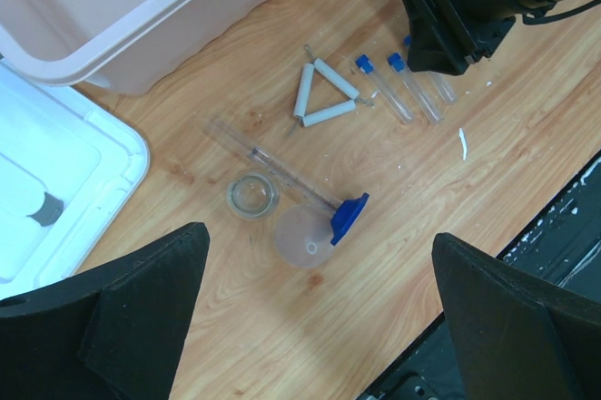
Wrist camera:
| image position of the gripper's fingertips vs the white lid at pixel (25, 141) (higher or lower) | Lower |
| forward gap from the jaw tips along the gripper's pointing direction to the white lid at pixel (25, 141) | 18.0 centimeters |
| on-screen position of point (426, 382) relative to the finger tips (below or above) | Below |
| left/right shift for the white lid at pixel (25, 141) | Left 28.1 centimeters |
